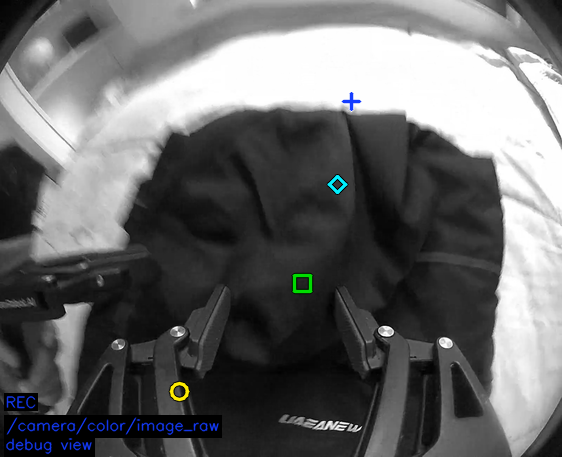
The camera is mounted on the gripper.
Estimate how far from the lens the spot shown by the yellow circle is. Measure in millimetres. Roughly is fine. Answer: About 46 mm
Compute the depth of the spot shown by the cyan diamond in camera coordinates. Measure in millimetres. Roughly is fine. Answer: About 130 mm
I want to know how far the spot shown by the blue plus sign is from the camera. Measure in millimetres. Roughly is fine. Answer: About 299 mm
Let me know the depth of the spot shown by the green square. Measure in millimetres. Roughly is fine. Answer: About 117 mm
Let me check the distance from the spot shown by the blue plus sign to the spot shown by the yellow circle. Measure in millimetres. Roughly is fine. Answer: About 398 mm
